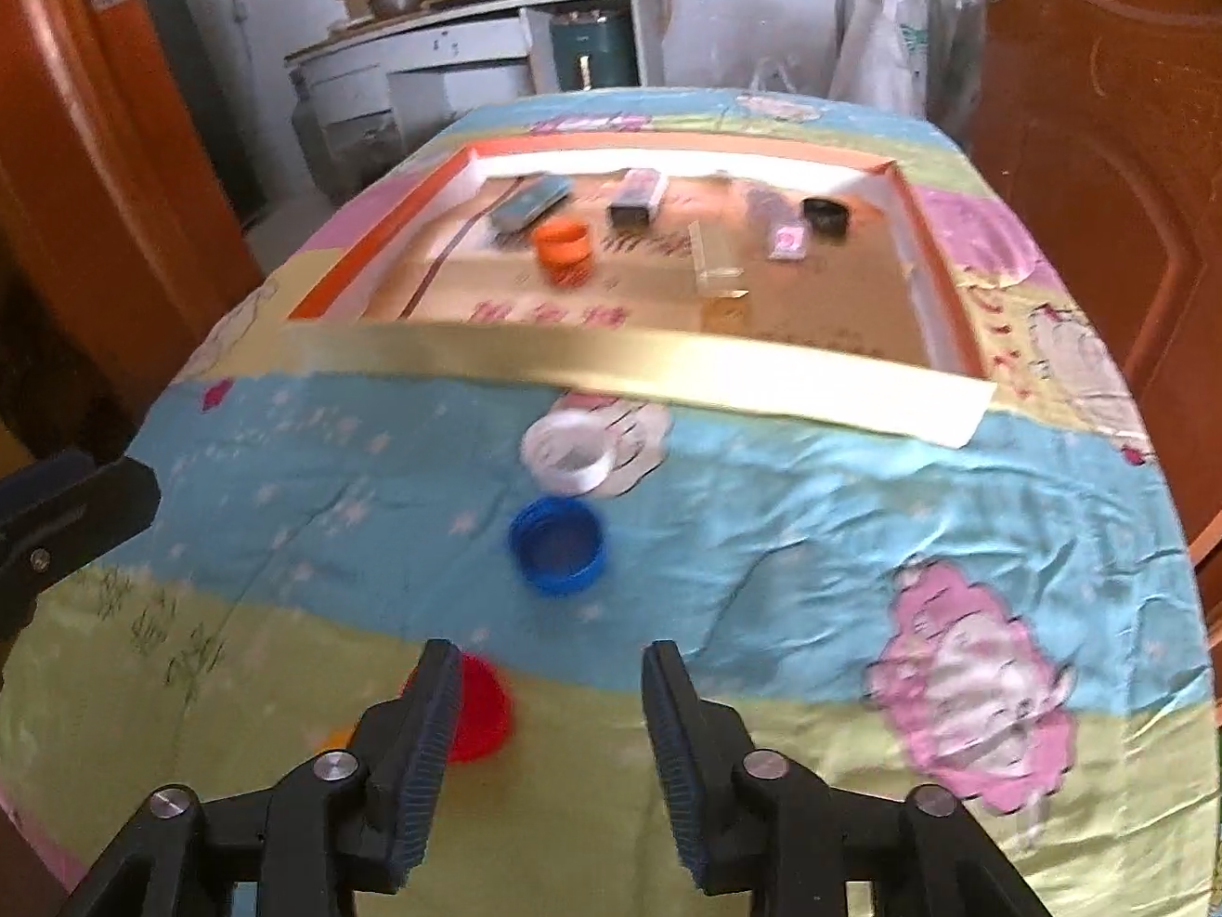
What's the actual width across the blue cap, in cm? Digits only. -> 2.9
